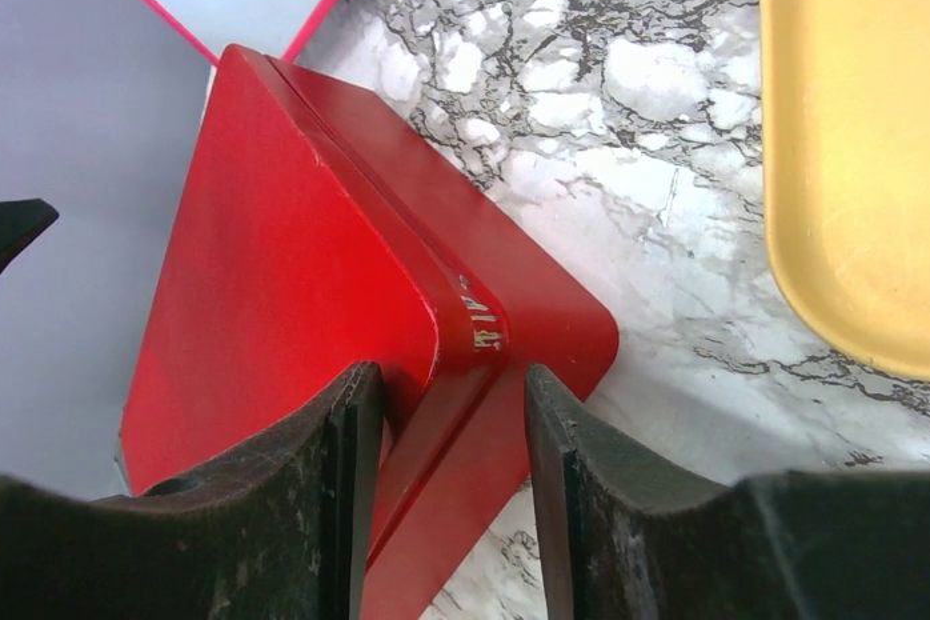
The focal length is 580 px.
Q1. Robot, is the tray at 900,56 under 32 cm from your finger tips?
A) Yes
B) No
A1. A

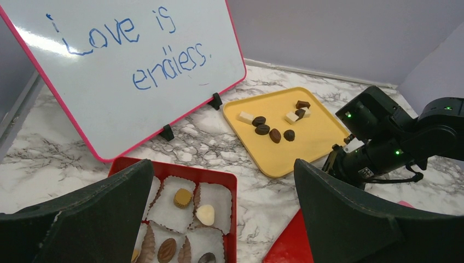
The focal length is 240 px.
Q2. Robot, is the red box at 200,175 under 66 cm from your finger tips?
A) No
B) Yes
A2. B

